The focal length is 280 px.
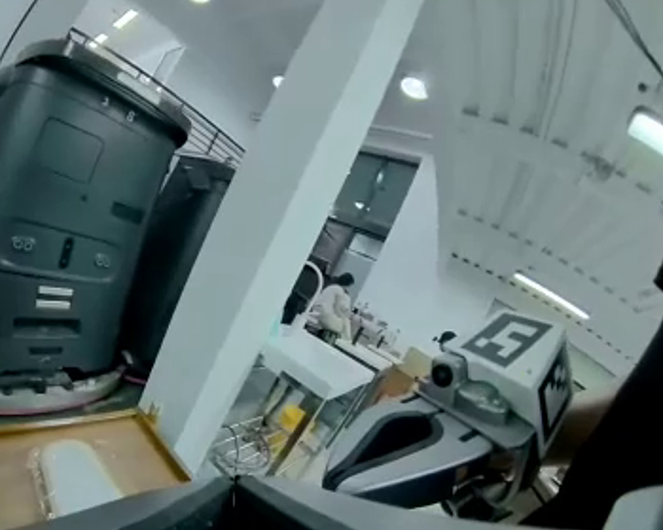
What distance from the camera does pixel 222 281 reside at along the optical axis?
771 mm

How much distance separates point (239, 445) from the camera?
114.4cm

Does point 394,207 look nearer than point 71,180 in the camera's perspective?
No

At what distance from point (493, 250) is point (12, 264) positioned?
17.555ft

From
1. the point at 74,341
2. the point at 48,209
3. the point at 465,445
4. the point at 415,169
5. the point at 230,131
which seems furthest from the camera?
the point at 415,169

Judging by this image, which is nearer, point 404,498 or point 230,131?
point 404,498

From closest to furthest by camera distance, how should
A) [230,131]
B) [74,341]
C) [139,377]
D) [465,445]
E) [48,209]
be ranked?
[465,445] < [48,209] < [74,341] < [139,377] < [230,131]

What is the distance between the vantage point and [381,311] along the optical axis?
580.1cm

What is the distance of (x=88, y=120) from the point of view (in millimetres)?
523

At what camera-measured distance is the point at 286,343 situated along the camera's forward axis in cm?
105.7

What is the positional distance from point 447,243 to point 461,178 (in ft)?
6.514

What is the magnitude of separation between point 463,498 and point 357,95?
37.97 inches

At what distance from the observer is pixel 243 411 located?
4.483ft

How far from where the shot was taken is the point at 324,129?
2.592ft

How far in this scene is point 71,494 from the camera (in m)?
0.153

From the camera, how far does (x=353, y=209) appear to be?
23.072 feet

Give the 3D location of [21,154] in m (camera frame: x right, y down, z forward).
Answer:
(-0.635, -0.311, 0.401)

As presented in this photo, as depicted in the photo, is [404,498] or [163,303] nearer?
[404,498]

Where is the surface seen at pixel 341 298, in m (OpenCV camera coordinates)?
(0.140, 0.416, 3.760)

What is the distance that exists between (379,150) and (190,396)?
22.639 feet

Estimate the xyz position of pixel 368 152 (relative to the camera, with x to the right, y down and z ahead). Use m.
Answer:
(0.941, -2.678, 7.168)

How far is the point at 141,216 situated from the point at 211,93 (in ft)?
19.650

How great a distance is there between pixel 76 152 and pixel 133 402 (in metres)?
0.922
